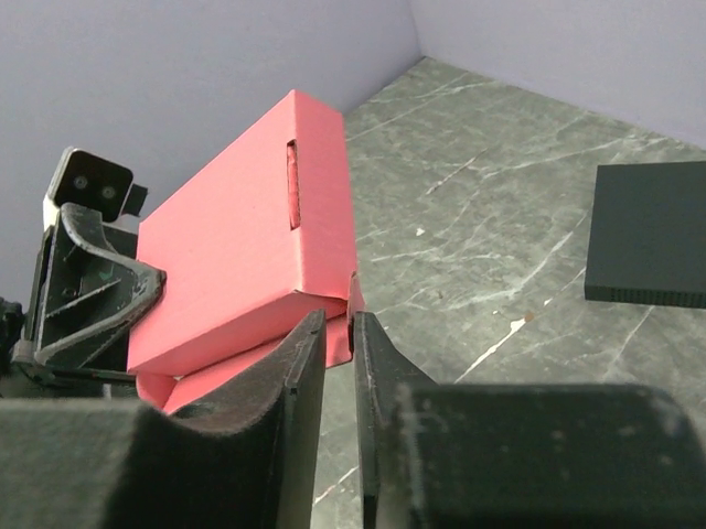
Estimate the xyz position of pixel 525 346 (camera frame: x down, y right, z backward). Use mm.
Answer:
(77, 161, -445)

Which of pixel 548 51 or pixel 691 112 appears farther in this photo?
pixel 548 51

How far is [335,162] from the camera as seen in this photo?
17.6 centimetres

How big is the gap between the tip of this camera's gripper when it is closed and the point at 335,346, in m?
0.012

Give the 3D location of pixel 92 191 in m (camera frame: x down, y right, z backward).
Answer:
(-0.049, -0.173, -0.318)

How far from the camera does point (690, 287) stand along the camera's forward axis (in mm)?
393

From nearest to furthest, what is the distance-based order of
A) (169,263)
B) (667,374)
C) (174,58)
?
(169,263), (667,374), (174,58)

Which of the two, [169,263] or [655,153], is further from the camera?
[655,153]

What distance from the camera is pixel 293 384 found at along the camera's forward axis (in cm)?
8.7

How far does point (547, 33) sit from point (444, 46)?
24.1cm

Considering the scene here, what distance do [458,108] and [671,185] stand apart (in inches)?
13.27

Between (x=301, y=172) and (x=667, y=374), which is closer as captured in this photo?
(x=301, y=172)

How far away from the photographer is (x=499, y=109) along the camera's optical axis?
67.8 centimetres

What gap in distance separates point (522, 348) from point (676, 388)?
12.3 cm

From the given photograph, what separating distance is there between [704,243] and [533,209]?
17.1 cm

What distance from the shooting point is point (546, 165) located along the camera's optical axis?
1.887 ft

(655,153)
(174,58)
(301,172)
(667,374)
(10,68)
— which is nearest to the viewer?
(301,172)

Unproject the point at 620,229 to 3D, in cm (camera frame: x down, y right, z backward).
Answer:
(-3.3, 25.6, -45.2)

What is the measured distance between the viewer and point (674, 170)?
0.469 m

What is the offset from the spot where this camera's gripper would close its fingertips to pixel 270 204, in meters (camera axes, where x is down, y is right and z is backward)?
(-0.039, -0.025, -0.017)

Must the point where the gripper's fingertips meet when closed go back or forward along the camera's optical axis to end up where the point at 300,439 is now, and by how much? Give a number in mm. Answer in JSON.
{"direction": "back", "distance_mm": 61}

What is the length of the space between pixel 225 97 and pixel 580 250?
55.0 centimetres

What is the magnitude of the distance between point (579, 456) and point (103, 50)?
74.0 centimetres

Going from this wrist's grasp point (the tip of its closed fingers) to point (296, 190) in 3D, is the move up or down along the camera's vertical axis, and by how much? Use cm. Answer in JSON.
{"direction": "up", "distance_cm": 4.3}

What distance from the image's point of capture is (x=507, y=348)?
45.1 cm

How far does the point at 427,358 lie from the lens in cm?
47.7

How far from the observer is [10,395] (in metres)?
0.309
